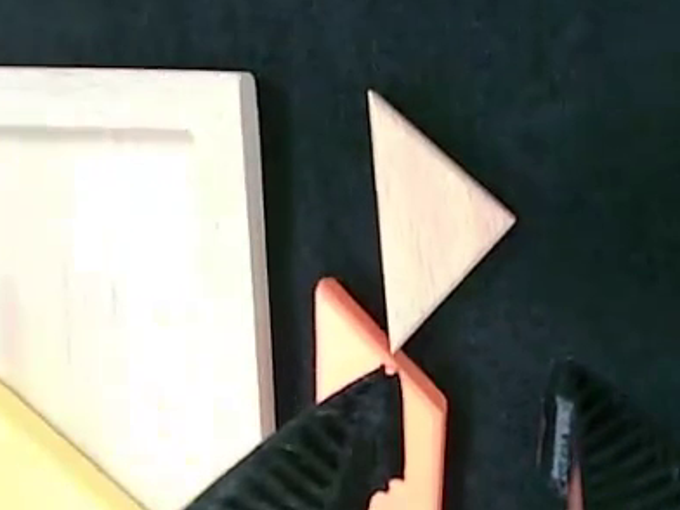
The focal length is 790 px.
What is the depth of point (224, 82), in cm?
14.1
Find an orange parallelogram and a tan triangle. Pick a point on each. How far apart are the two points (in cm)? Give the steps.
Orange parallelogram: pixel (403, 495), depth ≈ 16.1 cm
Tan triangle: pixel (420, 214), depth ≈ 14.1 cm
Difference in the image plane ≈ 5.6 cm
Depth difference = 16.1 - 14.1 = 2.0 cm
Total distance = sqrt(difference in the image plane^2 + depth difference^2) = sqrt(5.6^2 + 2.0^2) = 5.9 cm
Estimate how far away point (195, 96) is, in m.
0.142
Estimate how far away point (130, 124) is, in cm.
14.4
